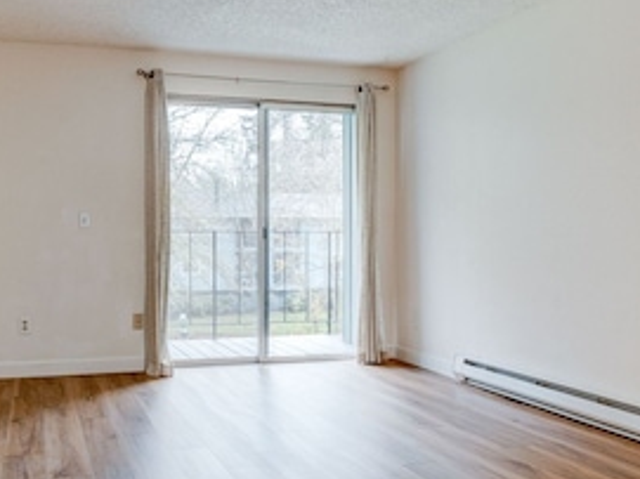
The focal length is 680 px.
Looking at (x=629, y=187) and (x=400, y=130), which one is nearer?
(x=629, y=187)

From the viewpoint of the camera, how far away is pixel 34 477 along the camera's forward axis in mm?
2793

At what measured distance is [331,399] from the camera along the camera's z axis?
4.32m

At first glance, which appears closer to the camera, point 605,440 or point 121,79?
point 605,440

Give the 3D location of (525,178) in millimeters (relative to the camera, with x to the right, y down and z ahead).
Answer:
(1263, -386, 4420)

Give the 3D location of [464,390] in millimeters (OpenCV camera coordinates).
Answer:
(946, 1020, 4707)

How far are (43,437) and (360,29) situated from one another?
10.7 ft

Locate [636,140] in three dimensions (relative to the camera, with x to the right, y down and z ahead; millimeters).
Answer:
(1588, -506, 3650)

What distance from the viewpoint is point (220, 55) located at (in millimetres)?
5222

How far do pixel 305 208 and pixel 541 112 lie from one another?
6.83ft

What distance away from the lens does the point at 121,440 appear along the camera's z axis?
3.37m

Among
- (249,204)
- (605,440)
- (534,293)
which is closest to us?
(605,440)

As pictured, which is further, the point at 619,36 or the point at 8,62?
the point at 8,62

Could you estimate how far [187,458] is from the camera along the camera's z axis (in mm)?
3110

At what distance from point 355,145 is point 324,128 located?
0.30 m

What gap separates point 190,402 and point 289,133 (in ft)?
7.96

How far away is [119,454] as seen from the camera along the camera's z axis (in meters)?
3.15

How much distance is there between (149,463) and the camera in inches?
119

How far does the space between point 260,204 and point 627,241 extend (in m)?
2.72

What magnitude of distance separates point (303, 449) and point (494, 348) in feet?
6.16

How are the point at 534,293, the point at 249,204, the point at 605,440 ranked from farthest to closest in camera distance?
the point at 249,204
the point at 534,293
the point at 605,440

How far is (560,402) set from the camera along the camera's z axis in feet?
13.4

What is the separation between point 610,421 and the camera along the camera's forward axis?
375cm
